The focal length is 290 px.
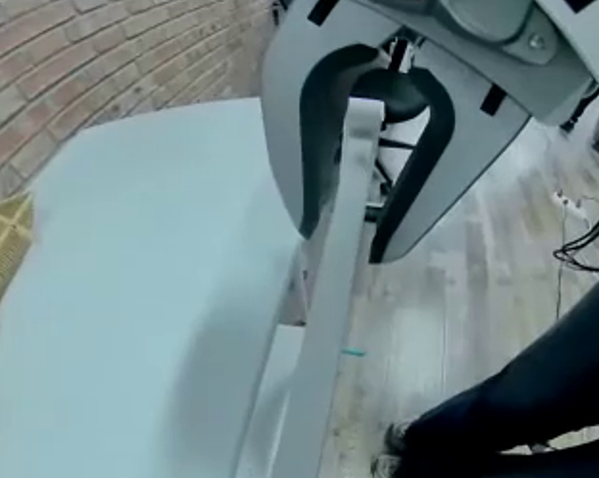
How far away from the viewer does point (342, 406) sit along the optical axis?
813 mm

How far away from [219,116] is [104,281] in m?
0.344

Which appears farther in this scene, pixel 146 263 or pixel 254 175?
pixel 254 175

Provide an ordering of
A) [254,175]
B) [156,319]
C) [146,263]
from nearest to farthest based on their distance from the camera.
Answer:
[156,319] < [146,263] < [254,175]

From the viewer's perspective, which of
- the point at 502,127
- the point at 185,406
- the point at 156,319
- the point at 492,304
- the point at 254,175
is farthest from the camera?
the point at 492,304

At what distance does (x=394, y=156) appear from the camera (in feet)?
5.567

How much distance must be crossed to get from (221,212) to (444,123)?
256 millimetres

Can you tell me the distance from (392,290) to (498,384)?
74.8cm

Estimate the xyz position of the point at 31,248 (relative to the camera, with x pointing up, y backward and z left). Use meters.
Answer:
(0.016, -0.348, 0.388)

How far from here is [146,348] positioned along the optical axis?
0.727ft

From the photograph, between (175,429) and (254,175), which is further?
(254,175)

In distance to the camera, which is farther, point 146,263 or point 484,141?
point 146,263

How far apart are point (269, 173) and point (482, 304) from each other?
104.9 cm

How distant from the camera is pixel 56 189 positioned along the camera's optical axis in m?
0.451

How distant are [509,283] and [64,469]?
1433 mm

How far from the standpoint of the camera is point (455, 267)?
116.2cm

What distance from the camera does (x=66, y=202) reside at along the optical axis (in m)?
0.409

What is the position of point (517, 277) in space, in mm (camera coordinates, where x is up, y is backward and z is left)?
(-106, -1101, -933)

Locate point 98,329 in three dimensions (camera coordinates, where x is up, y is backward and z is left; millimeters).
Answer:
(-75, -240, 196)

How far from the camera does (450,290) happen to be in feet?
3.564

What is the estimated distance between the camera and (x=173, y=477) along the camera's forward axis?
14.6cm

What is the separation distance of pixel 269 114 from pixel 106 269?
0.268 m

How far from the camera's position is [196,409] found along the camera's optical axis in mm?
181
